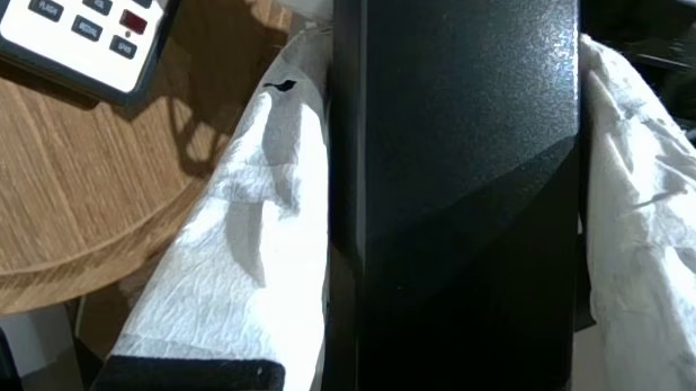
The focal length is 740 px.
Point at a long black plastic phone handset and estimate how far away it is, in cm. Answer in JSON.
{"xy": [454, 12], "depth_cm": 9.7}
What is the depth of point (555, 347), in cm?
9.6
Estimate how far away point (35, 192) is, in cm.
33.9
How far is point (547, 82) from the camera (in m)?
0.098
